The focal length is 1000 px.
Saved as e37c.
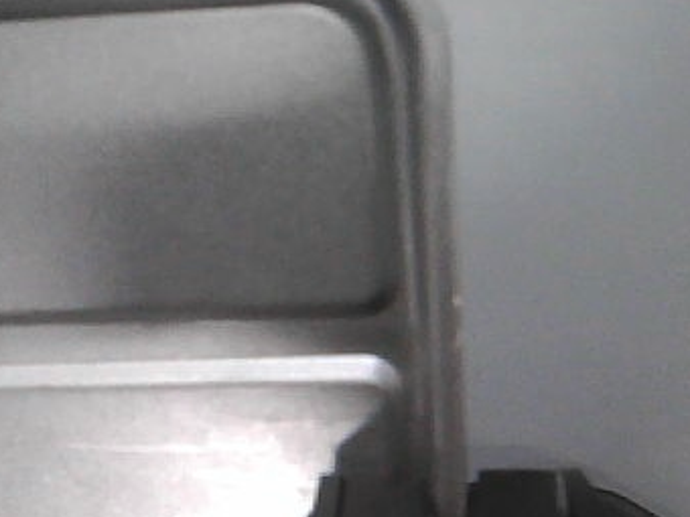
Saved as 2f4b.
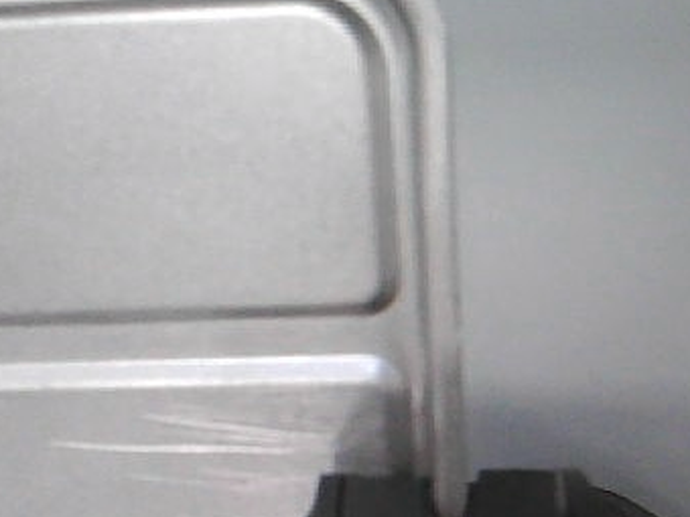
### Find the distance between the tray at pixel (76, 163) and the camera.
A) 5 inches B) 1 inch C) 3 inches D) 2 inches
A

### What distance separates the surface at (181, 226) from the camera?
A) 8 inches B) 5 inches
B

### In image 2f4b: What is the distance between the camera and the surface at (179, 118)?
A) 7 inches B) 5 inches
B

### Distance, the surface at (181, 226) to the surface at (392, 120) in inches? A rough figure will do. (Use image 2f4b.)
1 inch

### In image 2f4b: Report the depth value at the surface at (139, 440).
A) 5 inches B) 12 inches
A

